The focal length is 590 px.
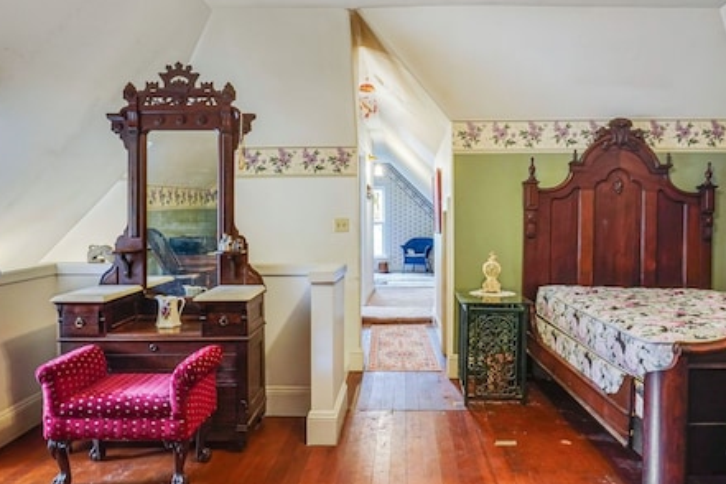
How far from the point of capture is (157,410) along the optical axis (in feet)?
8.35

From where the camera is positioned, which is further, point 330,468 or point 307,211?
point 307,211

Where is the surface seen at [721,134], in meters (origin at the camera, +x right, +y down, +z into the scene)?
(2.62, -0.79, 4.23)

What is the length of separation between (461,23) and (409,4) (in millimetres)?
366

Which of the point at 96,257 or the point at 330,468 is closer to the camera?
the point at 330,468

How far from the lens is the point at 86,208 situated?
447 cm

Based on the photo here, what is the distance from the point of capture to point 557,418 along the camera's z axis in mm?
3473

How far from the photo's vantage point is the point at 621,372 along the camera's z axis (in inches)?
100

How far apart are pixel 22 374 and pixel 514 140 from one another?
11.4 feet

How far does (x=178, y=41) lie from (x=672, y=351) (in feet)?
11.2

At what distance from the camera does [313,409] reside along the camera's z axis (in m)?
3.13

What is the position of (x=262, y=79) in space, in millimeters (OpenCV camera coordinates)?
(-695, -1131, 4265)

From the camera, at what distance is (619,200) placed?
13.9ft

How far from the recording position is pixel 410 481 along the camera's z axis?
2.63m

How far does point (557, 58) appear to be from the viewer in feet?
13.0

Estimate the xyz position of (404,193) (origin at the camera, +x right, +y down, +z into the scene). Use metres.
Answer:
(0.92, -1.05, 13.04)

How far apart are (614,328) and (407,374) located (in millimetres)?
2166

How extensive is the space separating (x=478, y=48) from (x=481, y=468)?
8.70ft

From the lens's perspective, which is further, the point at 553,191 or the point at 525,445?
the point at 553,191

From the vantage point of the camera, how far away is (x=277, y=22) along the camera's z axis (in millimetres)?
3915

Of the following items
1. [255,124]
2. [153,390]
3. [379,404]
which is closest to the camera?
[153,390]

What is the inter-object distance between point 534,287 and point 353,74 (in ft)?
6.56

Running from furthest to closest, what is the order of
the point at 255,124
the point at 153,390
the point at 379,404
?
the point at 255,124 → the point at 379,404 → the point at 153,390
